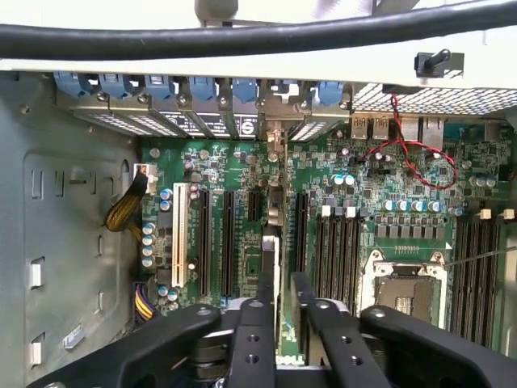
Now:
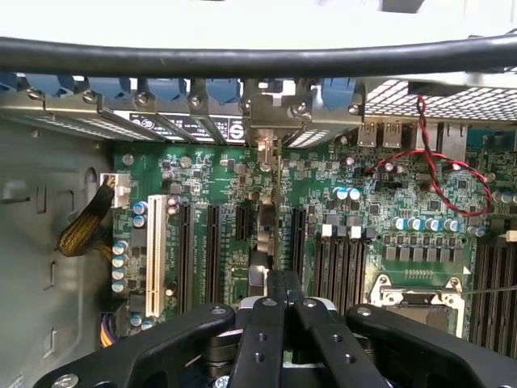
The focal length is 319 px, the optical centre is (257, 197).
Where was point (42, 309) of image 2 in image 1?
[93, 273]
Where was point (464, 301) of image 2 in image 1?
[447, 272]
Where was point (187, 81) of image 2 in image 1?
[217, 85]
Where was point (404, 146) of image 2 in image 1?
[391, 138]
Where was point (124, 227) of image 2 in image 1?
[152, 211]
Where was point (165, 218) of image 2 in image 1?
[187, 203]
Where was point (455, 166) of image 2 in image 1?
[435, 155]
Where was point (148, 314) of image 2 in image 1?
[174, 285]
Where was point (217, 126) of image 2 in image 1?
[235, 122]
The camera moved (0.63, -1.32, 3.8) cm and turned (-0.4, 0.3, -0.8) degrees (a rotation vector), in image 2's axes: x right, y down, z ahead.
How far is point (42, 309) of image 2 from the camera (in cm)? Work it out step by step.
Same point in image 1: (93, 273)
Lens distortion: small
With the camera's turn undone = (93, 273) rotated by (0.4, -0.3, 0.8) degrees = (90, 269)
Disparity in x = 90 - 42 = 48 px
Pixels from centre = 90 - 257 = -167 px
Depth = (focal length × move right - pixels from centre × move ahead) / disparity = (319 × 0.63 - (-167) × 3.8) / 48 = (200.97 - (-634.6)) / 48 = 835.57 / 48 = 17.4 cm
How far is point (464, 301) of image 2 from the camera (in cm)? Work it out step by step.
Same point in image 1: (447, 272)
Lens distortion: small
With the camera's turn undone = (447, 272) rotated by (0.4, -0.3, 0.8) degrees = (443, 272)
Disparity in y = 272 - 301 = -29 px
Pixels from centre = 272 - 197 = 75 px
Depth = (focal length × move down - pixels from centre × move ahead) / disparity = (319 × (-1.32) - 75 × 3.8) / (-29) = (-421.08 - 285) / (-29) = -706.08 / (-29) = 24.3 cm
